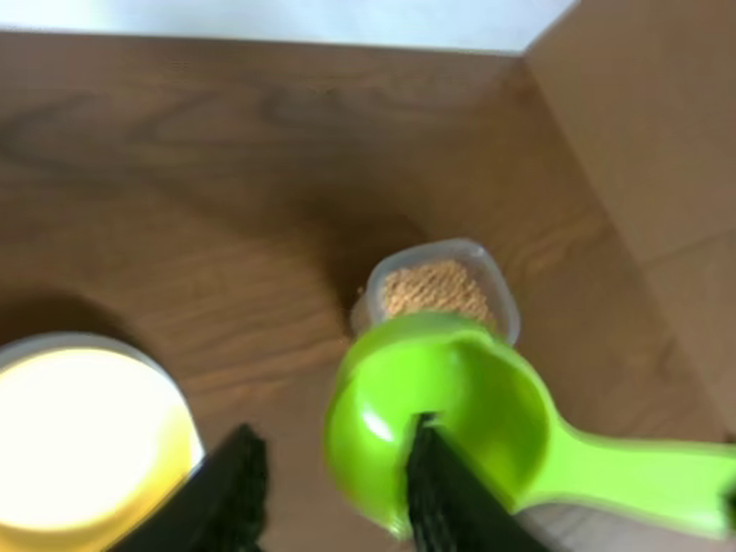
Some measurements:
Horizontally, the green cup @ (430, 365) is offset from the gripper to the right.
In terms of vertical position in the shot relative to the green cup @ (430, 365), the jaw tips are further down.
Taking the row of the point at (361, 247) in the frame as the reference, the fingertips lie below it.
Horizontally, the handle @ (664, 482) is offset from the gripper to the right.
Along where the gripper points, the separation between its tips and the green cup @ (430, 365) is 0.016 metres.
